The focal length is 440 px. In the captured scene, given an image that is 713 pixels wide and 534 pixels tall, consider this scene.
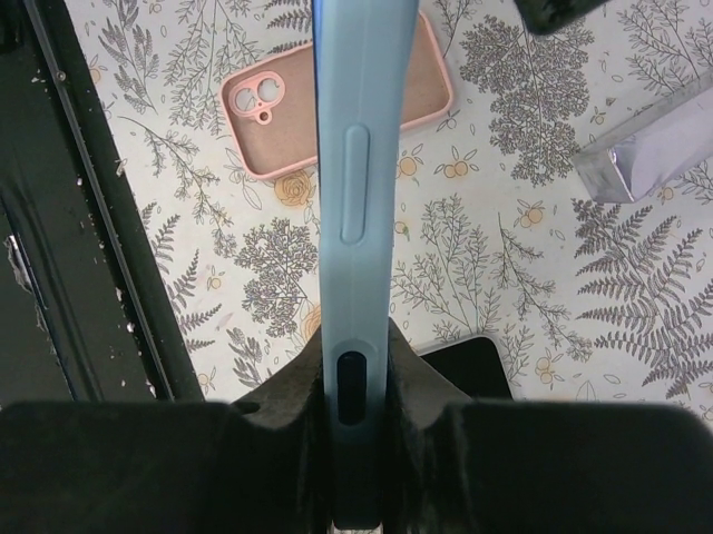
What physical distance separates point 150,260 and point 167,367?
82 mm

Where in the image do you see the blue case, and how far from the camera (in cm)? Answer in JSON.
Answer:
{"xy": [352, 211], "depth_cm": 6.6}

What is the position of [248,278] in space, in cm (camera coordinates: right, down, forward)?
(-8.1, 0.5, 31.7)

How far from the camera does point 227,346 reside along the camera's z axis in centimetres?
32.1

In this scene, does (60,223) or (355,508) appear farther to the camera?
(60,223)

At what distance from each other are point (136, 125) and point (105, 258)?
10.1cm

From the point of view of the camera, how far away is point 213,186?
314mm

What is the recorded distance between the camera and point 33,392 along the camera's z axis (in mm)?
329

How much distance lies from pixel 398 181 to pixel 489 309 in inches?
4.37

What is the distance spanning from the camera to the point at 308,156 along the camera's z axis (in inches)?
11.99

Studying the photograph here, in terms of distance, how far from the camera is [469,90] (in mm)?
299

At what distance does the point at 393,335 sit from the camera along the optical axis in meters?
0.123

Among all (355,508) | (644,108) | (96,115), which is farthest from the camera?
(96,115)

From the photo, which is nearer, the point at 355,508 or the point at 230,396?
the point at 355,508

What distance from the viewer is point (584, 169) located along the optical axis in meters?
0.285

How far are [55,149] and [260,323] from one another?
198 mm

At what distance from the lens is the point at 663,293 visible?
30.1 centimetres

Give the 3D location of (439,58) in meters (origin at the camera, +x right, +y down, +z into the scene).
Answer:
(0.053, -0.143, 0.291)
